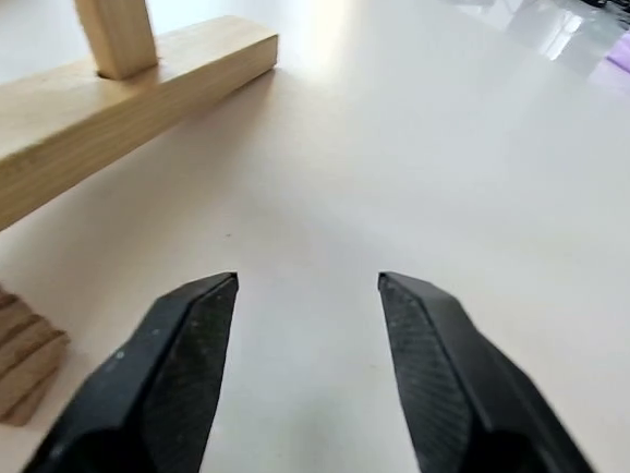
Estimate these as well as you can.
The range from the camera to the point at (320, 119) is 20.8 cm.
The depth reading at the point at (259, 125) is 18.9 cm.
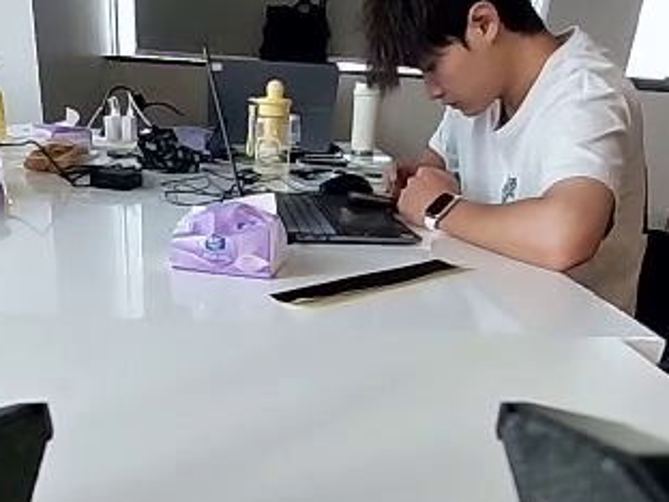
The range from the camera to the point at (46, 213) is 93.8 cm.
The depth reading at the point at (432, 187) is 101.1 cm.
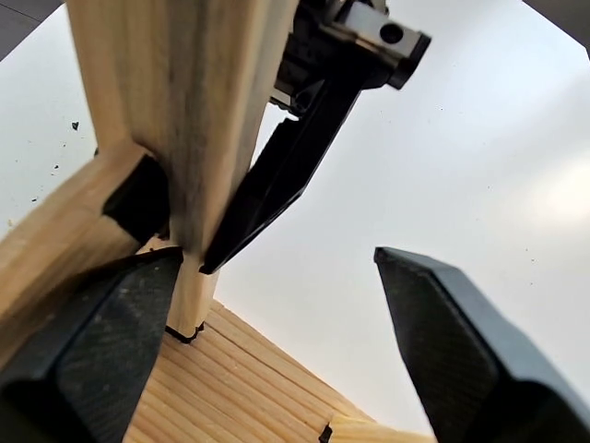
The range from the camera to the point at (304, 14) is 7.8 cm.
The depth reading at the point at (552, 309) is 30.8 cm.
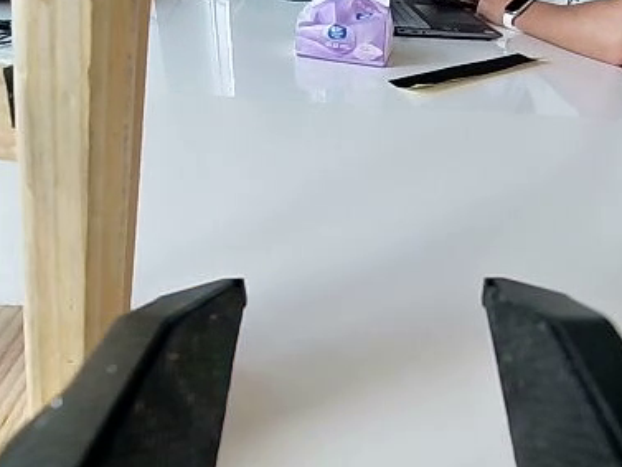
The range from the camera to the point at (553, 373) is 6.5 cm.
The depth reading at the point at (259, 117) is 49.2 cm.
